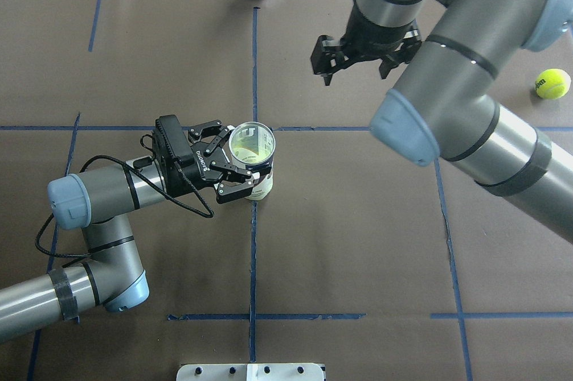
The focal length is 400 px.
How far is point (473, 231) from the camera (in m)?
0.819
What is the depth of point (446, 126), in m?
0.370
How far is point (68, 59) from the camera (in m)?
0.961
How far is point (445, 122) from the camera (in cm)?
36.8
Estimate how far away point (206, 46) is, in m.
0.978
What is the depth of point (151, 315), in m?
0.755
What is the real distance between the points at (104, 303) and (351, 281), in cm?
45.2
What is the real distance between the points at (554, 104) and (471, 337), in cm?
57.9
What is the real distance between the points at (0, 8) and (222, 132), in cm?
77.5
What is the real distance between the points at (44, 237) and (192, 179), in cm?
41.2
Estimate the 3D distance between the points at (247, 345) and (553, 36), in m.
0.650
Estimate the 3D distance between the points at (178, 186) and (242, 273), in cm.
26.9
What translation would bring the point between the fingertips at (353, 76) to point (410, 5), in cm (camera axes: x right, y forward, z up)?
1.4, -21.0, 2.3
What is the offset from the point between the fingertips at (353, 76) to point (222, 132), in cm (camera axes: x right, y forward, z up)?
-21.4, 3.6, -8.5
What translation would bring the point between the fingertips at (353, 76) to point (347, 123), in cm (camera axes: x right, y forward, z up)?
4.4, 26.3, -4.0
